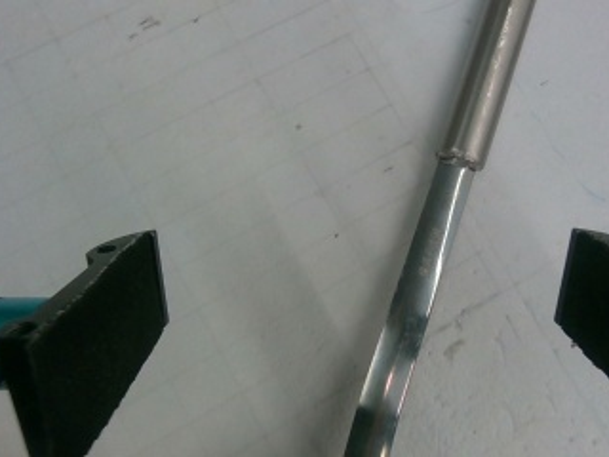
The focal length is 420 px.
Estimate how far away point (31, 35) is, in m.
0.182
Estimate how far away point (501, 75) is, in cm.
18.3
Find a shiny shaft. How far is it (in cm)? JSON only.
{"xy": [501, 29], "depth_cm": 18.4}
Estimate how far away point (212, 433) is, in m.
0.169
